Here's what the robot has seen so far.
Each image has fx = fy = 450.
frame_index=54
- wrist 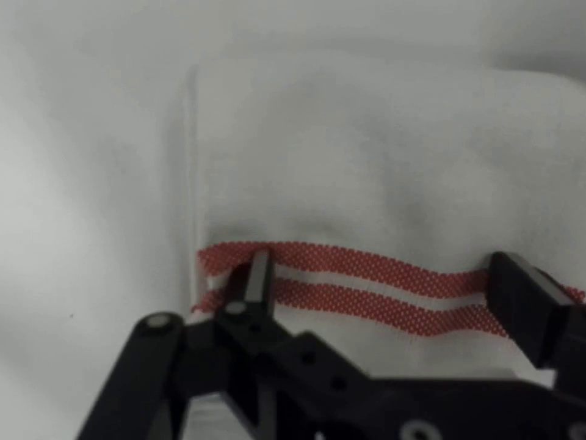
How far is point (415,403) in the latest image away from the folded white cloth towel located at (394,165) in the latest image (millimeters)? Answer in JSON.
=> {"result_mm": 91}
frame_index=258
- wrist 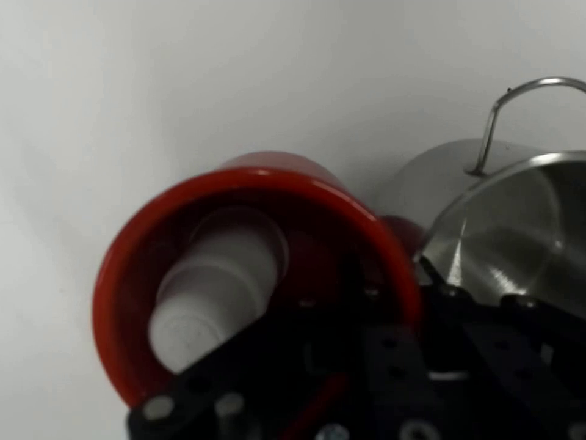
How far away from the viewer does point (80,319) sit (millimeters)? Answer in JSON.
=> {"result_mm": 259}
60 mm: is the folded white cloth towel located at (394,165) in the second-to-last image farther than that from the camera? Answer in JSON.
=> {"result": true}
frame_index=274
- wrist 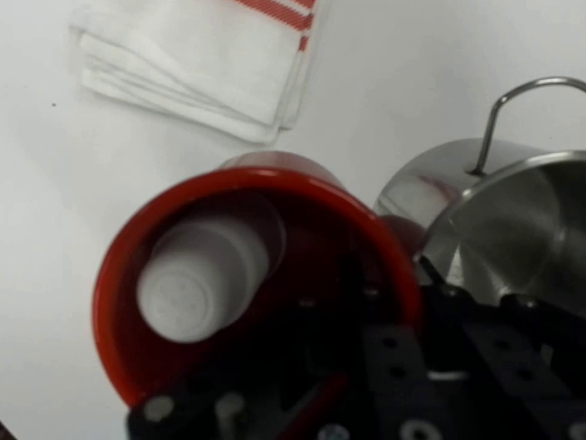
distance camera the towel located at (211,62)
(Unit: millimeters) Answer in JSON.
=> {"result_mm": 308}
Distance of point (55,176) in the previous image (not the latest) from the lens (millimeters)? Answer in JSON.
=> {"result_mm": 234}
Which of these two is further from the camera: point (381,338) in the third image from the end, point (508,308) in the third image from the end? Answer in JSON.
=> {"result": "point (381,338) in the third image from the end"}
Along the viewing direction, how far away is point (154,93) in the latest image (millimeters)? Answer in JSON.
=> {"result_mm": 323}
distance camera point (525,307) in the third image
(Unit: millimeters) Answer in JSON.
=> {"result_mm": 122}
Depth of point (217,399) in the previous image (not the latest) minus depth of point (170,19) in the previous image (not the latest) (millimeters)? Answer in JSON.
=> {"result_mm": -124}
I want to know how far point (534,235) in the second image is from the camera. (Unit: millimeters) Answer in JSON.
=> {"result_mm": 202}
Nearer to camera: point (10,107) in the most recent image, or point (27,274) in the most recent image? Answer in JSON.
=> {"result": "point (10,107) in the most recent image"}
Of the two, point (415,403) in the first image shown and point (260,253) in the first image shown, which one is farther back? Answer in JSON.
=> {"result": "point (260,253) in the first image shown"}
